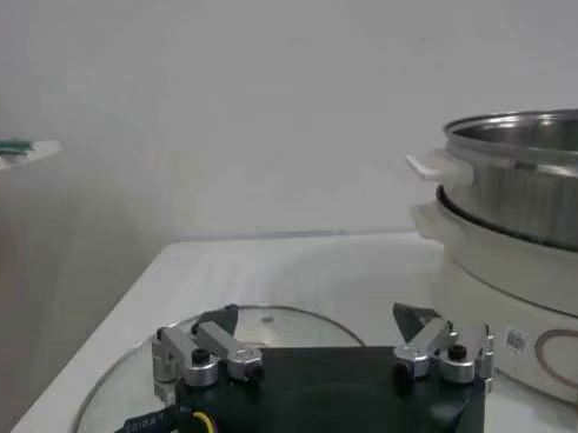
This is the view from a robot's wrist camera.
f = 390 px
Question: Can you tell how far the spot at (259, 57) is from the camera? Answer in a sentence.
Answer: In camera coordinates, the spot at (259, 57) has a depth of 62.2 cm.

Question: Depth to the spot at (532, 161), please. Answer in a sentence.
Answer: The spot at (532, 161) is at a depth of 28.1 cm.

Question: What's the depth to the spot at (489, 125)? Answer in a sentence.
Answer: From where the picture was taken, the spot at (489, 125) is about 45.4 cm away.

